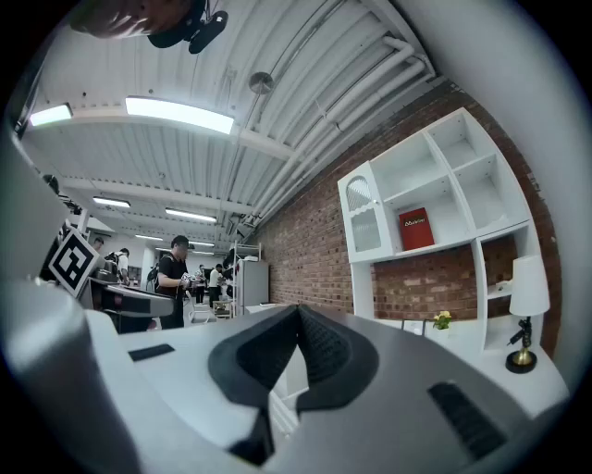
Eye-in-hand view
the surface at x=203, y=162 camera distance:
1.92 m.
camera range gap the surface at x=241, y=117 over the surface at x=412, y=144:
0.74 m.
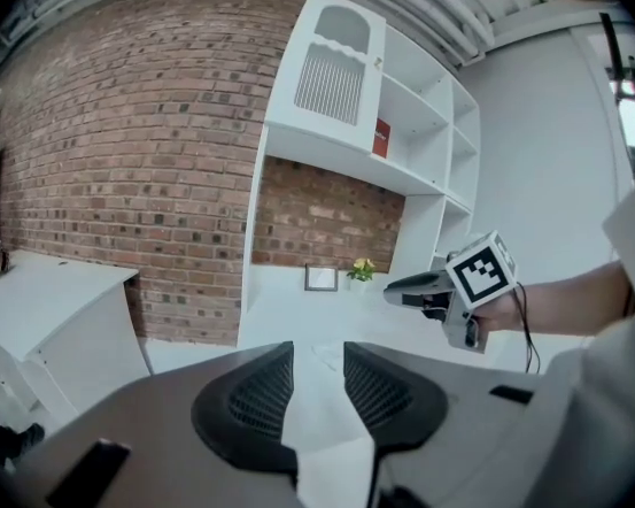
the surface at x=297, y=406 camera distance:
0.23 m.
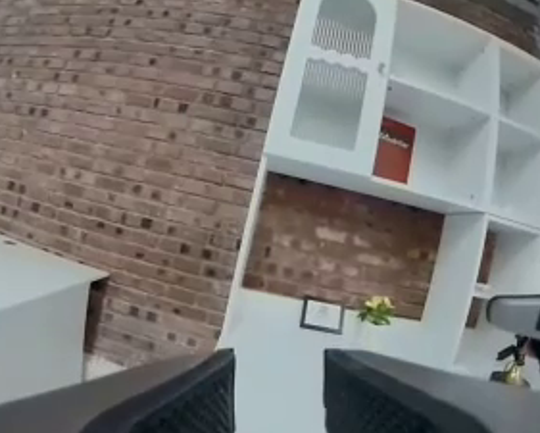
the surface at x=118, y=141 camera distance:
1.08 m.
